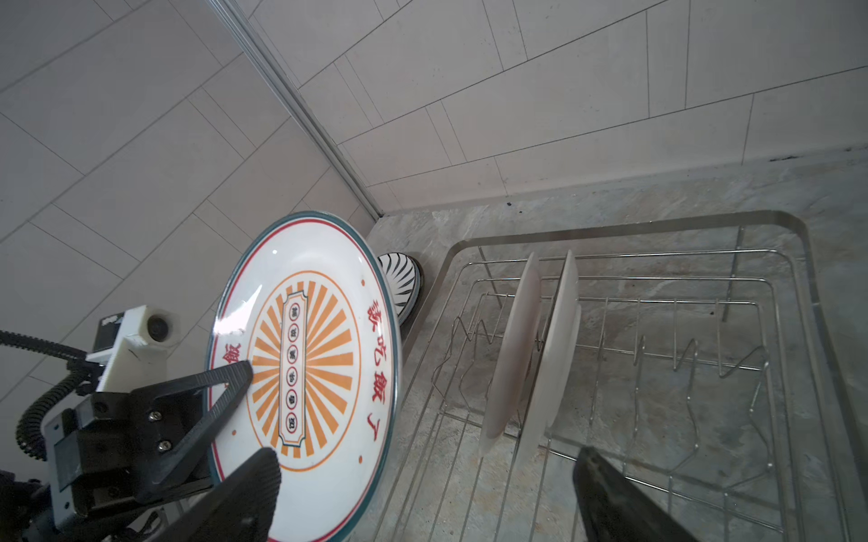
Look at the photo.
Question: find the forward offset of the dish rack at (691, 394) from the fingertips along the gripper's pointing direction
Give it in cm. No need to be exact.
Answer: 15 cm.

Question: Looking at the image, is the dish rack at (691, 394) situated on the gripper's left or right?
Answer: Right.

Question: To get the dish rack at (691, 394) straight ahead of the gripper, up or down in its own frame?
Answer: Down.

